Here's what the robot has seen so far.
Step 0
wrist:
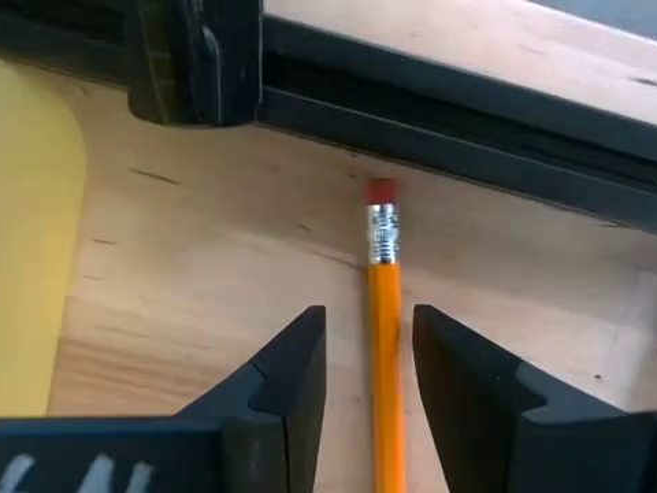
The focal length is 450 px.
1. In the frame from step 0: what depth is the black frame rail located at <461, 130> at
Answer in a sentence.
I'd estimate 9.2 centimeters.
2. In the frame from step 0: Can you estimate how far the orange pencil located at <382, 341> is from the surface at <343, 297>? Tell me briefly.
About 1.5 centimeters.
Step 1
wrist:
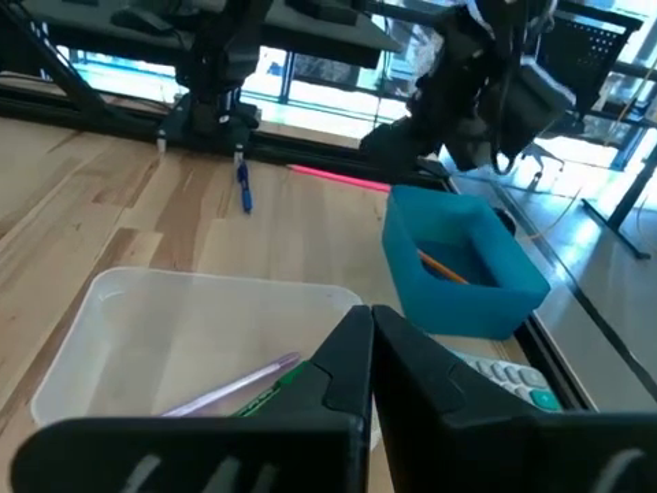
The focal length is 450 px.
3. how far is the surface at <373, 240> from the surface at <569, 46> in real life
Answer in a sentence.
I'd say 207.8 centimeters.
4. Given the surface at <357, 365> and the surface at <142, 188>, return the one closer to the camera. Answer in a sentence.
The surface at <357, 365> is nearer the lens.
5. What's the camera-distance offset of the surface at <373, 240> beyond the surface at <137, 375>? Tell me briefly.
Around 22.8 centimeters deeper.
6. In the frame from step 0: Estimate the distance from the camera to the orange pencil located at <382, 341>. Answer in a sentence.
That's 11.2 centimeters.
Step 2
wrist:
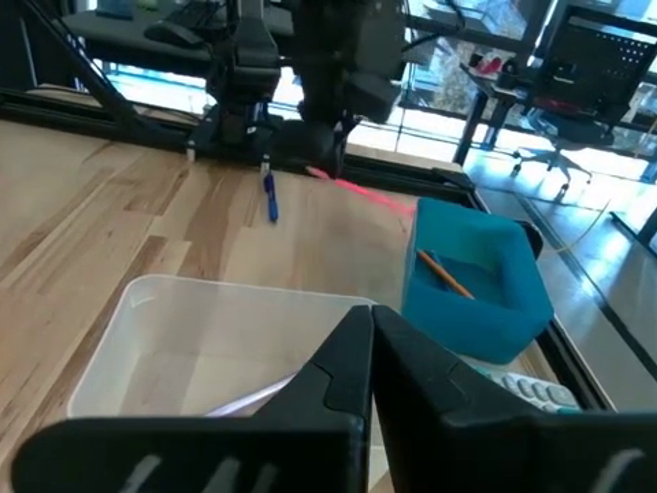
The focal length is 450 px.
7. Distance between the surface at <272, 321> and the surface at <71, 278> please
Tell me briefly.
19.3 centimeters
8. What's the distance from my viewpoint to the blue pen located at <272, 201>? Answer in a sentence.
I'd estimate 57.1 centimeters.
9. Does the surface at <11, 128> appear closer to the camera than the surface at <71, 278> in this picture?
No
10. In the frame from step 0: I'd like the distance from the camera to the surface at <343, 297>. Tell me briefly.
Depth: 11.3 centimeters.
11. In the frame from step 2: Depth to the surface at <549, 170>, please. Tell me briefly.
358.0 centimeters from the camera.
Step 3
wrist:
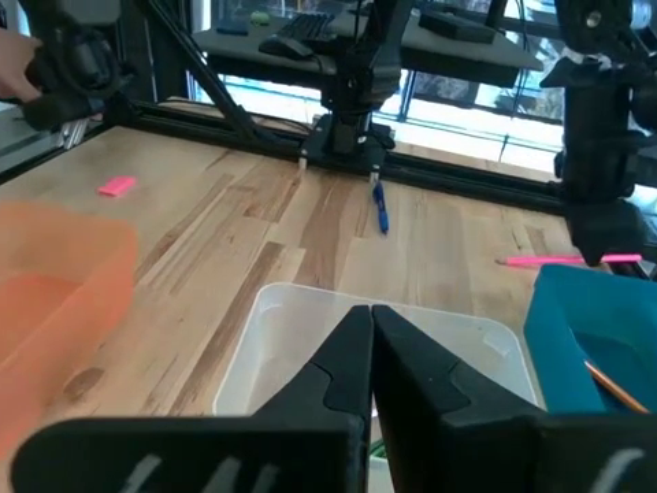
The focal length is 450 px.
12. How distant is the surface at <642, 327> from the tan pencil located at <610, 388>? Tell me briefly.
Best guess: 9.7 centimeters.
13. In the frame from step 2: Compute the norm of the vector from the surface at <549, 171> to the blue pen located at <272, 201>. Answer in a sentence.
I'd say 358.1 centimeters.
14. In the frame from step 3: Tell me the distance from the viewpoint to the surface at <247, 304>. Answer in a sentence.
The depth is 40.0 centimeters.
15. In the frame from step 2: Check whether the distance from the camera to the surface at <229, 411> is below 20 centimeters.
No
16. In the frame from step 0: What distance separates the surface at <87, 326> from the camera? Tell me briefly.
Depth: 11.4 centimeters.
